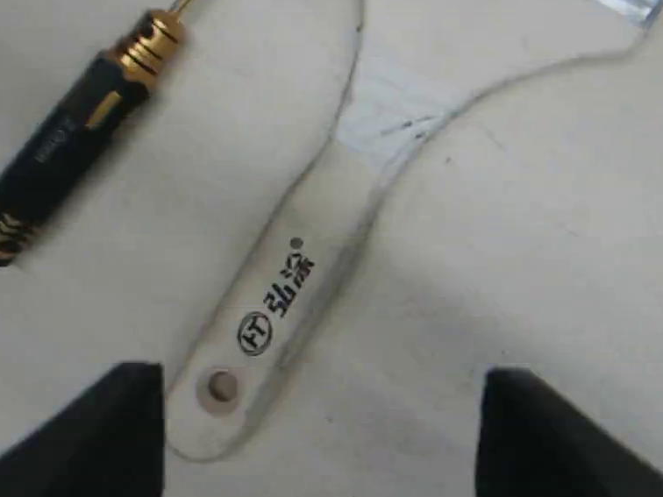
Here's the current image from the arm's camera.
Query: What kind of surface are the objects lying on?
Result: A plain, whitish flat surface
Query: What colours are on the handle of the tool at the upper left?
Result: Black and gold
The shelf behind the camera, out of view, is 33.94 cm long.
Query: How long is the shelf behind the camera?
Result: 33.94 cm
Query: How far away from the viewer does the paintbrush located at (279, 298) sit? Answer in centimetres. Leave out the unit.
Result: 22.4
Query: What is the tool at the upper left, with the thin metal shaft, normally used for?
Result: It is normally used for turning screws.
